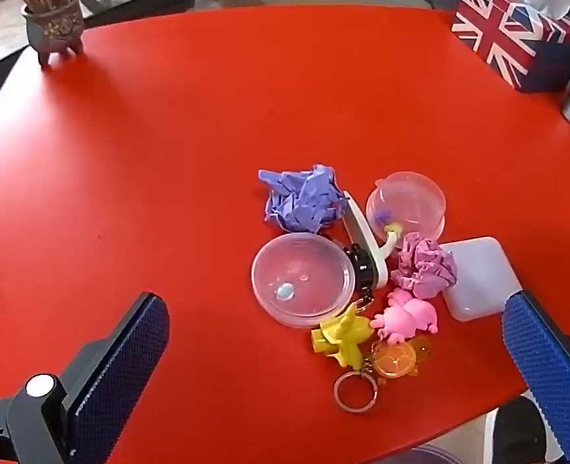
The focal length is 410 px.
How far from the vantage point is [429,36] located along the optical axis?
1.591 ft

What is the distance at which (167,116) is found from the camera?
1.143 ft

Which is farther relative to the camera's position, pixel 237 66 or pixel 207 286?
pixel 237 66

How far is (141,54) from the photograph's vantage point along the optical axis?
1.346 feet

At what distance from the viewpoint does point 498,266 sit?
25.4 cm

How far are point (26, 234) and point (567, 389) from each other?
325 mm

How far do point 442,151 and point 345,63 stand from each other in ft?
0.52

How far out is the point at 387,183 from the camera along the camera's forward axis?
283 mm

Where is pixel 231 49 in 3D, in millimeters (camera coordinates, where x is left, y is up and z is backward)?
(65, 204, -423)

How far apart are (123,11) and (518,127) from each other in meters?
1.41

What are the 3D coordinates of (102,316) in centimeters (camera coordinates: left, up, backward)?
(11.6, -5.5, -23.5)

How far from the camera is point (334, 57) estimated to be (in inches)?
16.82

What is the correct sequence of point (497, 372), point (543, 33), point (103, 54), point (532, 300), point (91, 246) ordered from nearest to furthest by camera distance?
point (532, 300), point (497, 372), point (91, 246), point (543, 33), point (103, 54)

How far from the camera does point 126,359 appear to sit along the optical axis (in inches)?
3.69

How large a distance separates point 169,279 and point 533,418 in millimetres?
672

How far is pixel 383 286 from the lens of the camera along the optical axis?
261 mm

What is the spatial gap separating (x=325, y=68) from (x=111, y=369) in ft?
1.29

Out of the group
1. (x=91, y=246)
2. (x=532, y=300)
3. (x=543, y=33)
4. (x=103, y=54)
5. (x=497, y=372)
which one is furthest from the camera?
(x=103, y=54)

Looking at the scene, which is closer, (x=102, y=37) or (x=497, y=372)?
(x=497, y=372)

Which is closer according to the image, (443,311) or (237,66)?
(443,311)

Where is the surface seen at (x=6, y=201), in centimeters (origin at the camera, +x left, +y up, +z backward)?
(23.4, 1.7, -27.9)

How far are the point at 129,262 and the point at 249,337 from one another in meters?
0.10

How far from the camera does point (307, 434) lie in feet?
0.66
